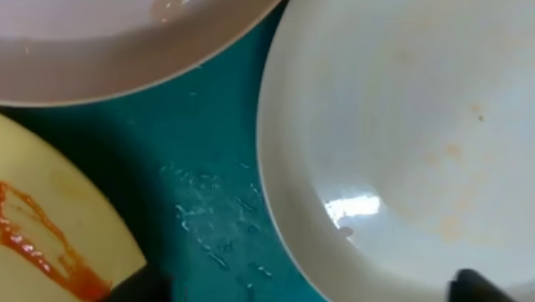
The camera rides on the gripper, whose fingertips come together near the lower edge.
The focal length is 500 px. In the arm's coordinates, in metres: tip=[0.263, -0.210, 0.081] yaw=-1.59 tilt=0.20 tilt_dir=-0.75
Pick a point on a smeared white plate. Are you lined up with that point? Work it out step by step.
Smeared white plate: pixel (463, 151)
Going straight down, the gripper lands at: (277, 155)
Gap right in the picture ≈ 0.070 m
Gap up in the picture ≈ -0.008 m
Picture right, in the arm's axes = (cos(yaw), sin(yaw)) = (cos(-1.59), sin(-1.59)) = (-0.019, -1.000)
Picture up, in the arm's axes = (-sin(yaw), cos(yaw)) = (1.000, -0.019)
Move = gap right × picture right + gap up × picture up = 0.070 × (-0.019, -1.000) + (-0.008) × (1.000, -0.019) = (-0.009, -0.070) m
Goal = tip + move = (0.263, -0.210) + (-0.009, -0.070) = (0.254, -0.280) m
Distance to move = √((-0.009)² + (-0.070)²) = 0.071 m
Lined up (within 0.02 m)? 0.071 ≥ 0.02, so no
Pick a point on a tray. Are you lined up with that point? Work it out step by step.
Tray: pixel (162, 142)
Going straight down, the gripper lands at: (277, 155)
Gap right in the picture ≈ -0.038 m
Gap up in the picture ≈ -0.001 m
Picture right, in the arm's axes = (cos(yaw), sin(yaw)) = (cos(-1.59), sin(-1.59)) = (-0.019, -1.000)
Picture up, in the arm's axes = (-sin(yaw), cos(yaw)) = (1.000, -0.019)
Move = gap right × picture right + gap up × picture up = -0.038 × (-0.019, -1.000) + (-0.001) × (1.000, -0.019) = (0.000, 0.038) m
Goal = tip + move = (0.263, -0.210) + (0.000, 0.038) = (0.263, -0.172) m
Distance to move = √(0.000² + 0.038²) = 0.038 m
Lined up (within 0.02 m)? 0.038 ≥ 0.02, so no
